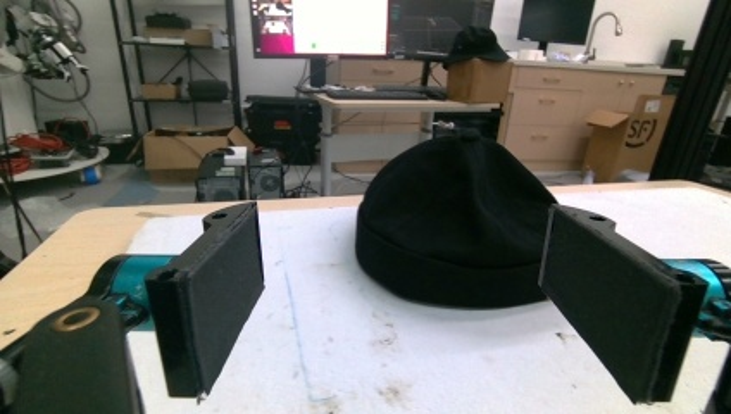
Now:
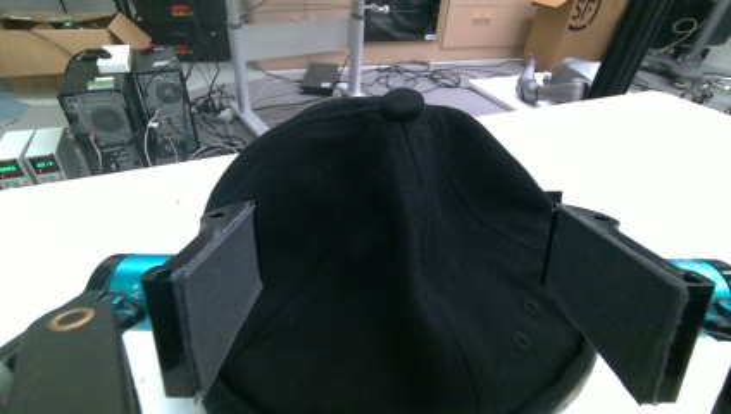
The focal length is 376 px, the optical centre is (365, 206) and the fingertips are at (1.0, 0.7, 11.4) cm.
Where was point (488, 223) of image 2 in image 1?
[516, 202]
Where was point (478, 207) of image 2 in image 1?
[510, 194]
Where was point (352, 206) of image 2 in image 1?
[446, 177]
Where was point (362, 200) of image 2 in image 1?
[451, 174]
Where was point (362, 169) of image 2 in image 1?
[451, 162]
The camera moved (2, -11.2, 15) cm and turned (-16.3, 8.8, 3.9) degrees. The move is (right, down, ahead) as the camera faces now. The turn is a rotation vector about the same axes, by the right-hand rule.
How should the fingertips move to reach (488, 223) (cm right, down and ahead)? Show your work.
Match in image 1: (516, 202)
Lens distortion: small
Without the rotation = (516, 202) rotated by (16.3, -8.8, -3.9) degrees = (453, 86)
Shift in y = 86 - 223 = -137 px
Pixels from centre = 86 - 206 = -120 px
Depth = (focal length * move down - pixels from centre * move ahead) / shift = (376 * (-11.2) - (-120) * 15) / (-137) = (-4211.2 - (-1800)) / (-137) = -2411.2 / (-137) = 17.6 cm
Right of the camera = (x - centre x) * depth / focal length = (488 - 365) * 17.6 / 376 = 5.8 cm
Down from the camera = (y - centre y) * depth / focal length = (223 - 206) * 17.6 / 376 = 0.8 cm
From the fingertips = (right, down, depth) - fingertips = (5.8, 0.8, 17.6) - (1.0, 0.7, 11.4) = (4.8, 0.1, 6.2) cm
Would the fingertips close on that exact spot? no
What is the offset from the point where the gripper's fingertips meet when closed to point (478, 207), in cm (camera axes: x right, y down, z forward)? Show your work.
Match in image 1: (510, 194)
Lens distortion: small
Without the rotation = (510, 194) rotated by (16.3, -8.8, -3.9) degrees = (448, 78)
Shift in y = 78 - 207 = -129 px
Pixels from centre = 78 - 206 = -128 px
Depth = (focal length * move down - pixels from centre * move ahead) / shift = (376 * (-11.2) - (-128) * 15) / (-129) = (-4211.2 - (-1920)) / (-129) = -2291.2 / (-129) = 17.8 cm
Right of the camera = (x - centre x) * depth / focal length = (478 - 365) * 17.8 / 376 = 5.3 cm
Down from the camera = (y - centre y) * depth / focal length = (207 - 206) * 17.8 / 376 = 0.0 cm
From the fingertips = (right, down, depth) - fingertips = (5.3, 0.0, 17.8) - (1.0, 0.7, 11.4) = (4.3, -0.7, 6.4) cm
Would the fingertips close on that exact spot? no
